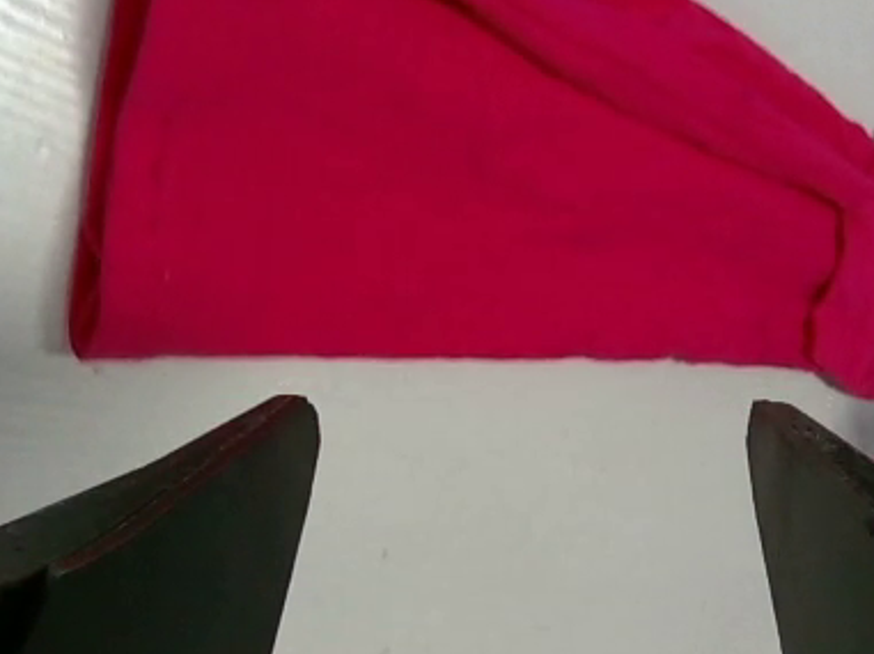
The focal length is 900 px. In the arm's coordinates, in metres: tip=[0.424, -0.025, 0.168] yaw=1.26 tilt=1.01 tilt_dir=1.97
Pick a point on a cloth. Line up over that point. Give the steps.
Cloth: pixel (411, 122)
Spot straight below the gripper: (128, 280)
Gap right in the picture ~ 0.094 m
Gap up in the picture ~ 0.035 m
Picture right, in the arm's axes = (cos(yaw), sin(yaw)) = (cos(1.26), sin(1.26)) = (0.306, 0.952)
Picture up, in the arm's axes = (-sin(yaw), cos(yaw)) = (-0.952, 0.306)
Move = gap right * picture right + gap up * picture up = 0.094 * (0.306, 0.952) + 0.035 * (-0.952, 0.306) = (-0.005, 0.100) m
Goal = tip + move = (0.424, -0.025) + (-0.005, 0.100) = (0.419, 0.075) m
Length of the move = sqrt((-0.005)**2 + 0.100**2) = 0.100 m
Lined up before moving (within 0.02 m)? 0.100 >= 0.02, so no
